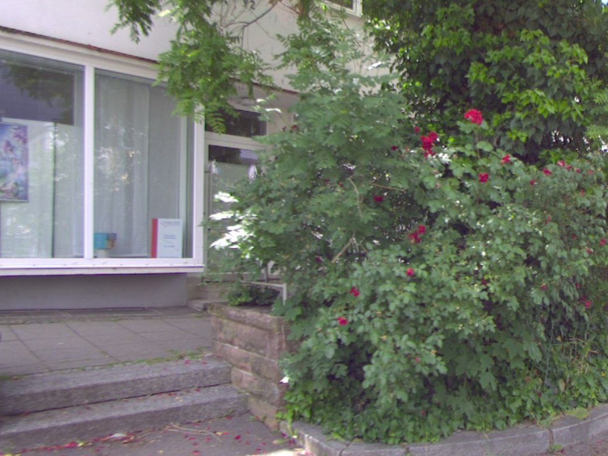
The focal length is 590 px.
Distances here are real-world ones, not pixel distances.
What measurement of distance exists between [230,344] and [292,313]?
3.15ft

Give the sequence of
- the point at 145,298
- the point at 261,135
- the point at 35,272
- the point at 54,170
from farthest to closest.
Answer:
1. the point at 145,298
2. the point at 54,170
3. the point at 35,272
4. the point at 261,135

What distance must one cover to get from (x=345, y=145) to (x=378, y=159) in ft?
1.59

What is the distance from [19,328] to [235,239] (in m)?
3.24

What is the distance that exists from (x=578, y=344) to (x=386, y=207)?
7.56 ft

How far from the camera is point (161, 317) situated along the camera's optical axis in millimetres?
7353

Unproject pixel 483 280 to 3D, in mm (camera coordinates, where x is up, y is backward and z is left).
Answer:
(-329, -3764, -1190)

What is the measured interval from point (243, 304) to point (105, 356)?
1255 millimetres

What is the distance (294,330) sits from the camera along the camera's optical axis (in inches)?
165

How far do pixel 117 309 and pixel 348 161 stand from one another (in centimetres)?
455

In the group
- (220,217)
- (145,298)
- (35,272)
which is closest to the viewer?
(220,217)

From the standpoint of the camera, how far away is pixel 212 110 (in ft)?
18.3

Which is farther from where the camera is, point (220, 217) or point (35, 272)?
point (35, 272)

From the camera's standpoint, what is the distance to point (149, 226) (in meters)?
8.14

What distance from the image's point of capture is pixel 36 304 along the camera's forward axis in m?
7.35

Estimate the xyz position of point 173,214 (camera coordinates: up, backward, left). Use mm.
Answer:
(171, -8310, 1729)

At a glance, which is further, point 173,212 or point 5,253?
point 173,212

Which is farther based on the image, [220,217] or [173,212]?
[173,212]

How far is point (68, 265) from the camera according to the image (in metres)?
7.00

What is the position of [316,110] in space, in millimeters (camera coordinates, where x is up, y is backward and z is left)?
(685, -3636, -82)

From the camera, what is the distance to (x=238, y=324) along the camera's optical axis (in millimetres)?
4963

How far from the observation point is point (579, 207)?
3842 millimetres

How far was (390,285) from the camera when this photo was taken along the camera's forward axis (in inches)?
139
